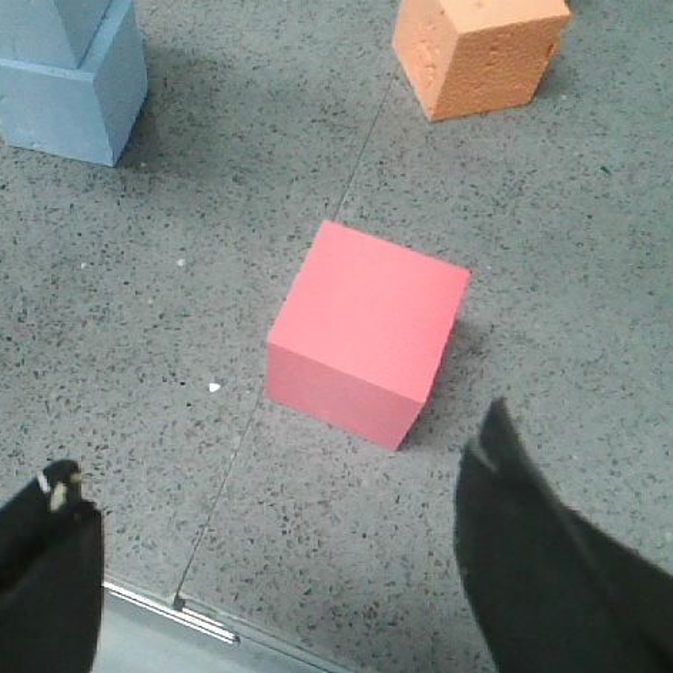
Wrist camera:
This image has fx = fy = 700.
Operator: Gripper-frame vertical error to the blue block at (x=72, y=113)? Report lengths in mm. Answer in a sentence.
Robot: The up/down move of the end effector in its own frame that lines it up with the blue block at (x=72, y=113) is 42 mm up.
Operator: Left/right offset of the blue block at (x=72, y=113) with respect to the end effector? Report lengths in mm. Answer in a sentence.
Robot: Measured sideways from the fingers, the position of the blue block at (x=72, y=113) is 95 mm to the left.
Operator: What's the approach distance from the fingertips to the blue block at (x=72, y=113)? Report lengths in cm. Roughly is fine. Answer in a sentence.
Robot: Projected onto the approach axis, the distance from the fingertips to the blue block at (x=72, y=113) comes to 25 cm.
